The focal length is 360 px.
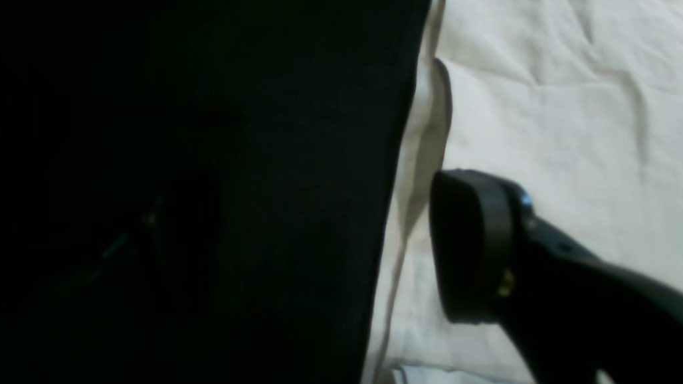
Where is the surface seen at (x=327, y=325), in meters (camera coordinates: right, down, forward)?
(-0.007, 0.066, 0.175)

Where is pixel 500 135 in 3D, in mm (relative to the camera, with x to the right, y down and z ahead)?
(84, -30, 194)

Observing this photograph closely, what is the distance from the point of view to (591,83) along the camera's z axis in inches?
7.92

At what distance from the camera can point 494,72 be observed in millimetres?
199

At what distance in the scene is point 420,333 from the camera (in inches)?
7.02

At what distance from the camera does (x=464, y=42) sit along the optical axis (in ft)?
0.66

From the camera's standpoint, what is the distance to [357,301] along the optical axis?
0.581ft

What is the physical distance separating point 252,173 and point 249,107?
3.5 centimetres

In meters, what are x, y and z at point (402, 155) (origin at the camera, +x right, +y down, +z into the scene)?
(0.032, -0.019, 0.190)

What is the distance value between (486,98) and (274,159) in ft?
0.38

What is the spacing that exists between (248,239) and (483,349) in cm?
13.1

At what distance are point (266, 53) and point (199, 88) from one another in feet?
0.13

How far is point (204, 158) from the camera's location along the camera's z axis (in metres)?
0.16

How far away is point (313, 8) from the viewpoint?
0.20 meters

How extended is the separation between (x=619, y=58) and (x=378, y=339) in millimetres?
201

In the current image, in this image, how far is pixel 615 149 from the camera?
197 millimetres

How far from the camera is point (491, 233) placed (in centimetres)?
7.6

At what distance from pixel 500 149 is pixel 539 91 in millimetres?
39
